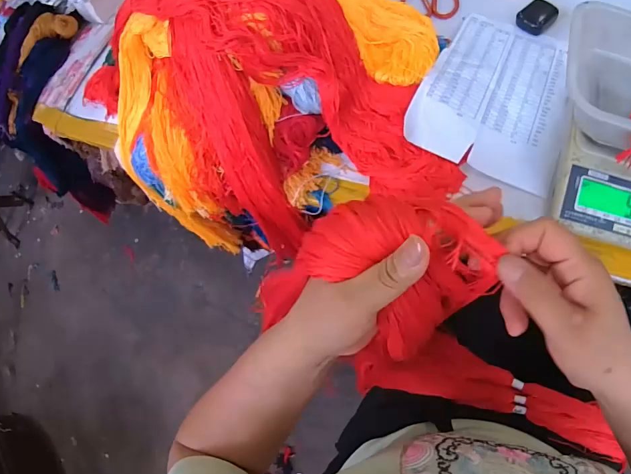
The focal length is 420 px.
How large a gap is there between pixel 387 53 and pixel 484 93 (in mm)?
144

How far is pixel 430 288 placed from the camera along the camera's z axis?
0.874ft

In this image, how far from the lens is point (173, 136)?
1.697 ft

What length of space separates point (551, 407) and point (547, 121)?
15.08 inches

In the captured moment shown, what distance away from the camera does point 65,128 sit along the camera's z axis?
0.709 meters

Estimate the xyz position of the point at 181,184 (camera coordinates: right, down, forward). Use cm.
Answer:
(-18.9, -6.9, 55.0)

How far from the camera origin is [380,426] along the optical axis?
1.680ft

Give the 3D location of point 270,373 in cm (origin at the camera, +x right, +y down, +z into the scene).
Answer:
(-3.7, 9.9, 29.3)

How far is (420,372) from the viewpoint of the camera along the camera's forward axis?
0.520 meters

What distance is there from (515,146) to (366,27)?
0.256m

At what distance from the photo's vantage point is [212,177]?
0.546 metres

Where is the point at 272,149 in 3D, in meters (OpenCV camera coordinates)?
(-0.056, -0.107, 0.509)

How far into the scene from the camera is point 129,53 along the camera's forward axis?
49.3 cm

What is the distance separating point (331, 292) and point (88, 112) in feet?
2.316

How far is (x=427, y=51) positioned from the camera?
512mm

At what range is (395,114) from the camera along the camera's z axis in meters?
0.502
